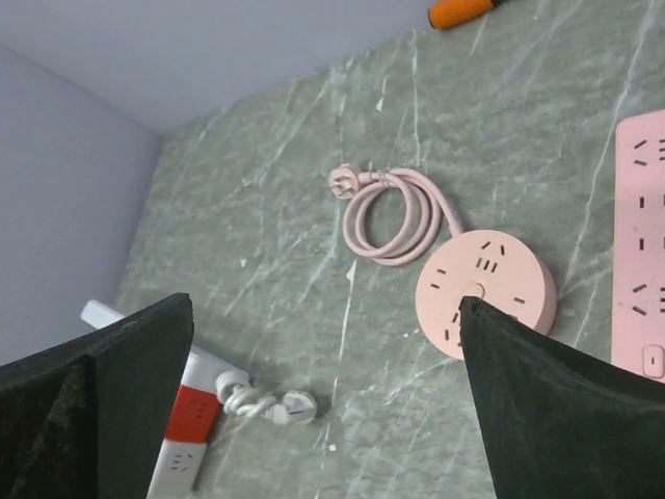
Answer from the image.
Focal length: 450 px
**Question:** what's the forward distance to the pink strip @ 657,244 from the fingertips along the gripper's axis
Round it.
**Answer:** 10 centimetres

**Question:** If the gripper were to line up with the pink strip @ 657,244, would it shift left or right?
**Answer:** right

